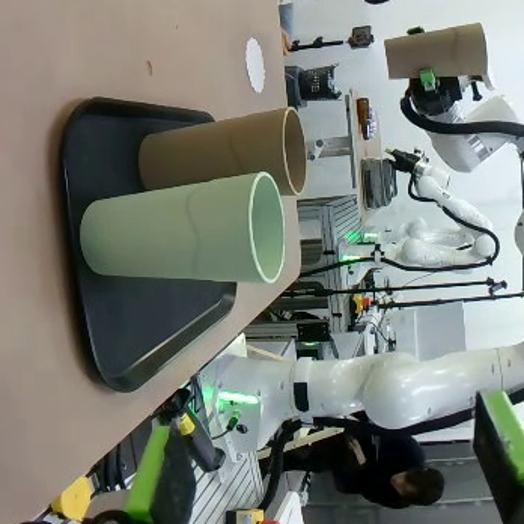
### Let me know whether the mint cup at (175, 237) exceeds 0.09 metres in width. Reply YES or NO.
NO

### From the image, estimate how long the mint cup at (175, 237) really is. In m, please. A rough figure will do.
0.18 metres

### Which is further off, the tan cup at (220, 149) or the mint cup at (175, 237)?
The tan cup

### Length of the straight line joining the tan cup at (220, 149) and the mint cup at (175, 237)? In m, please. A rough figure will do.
0.13 metres

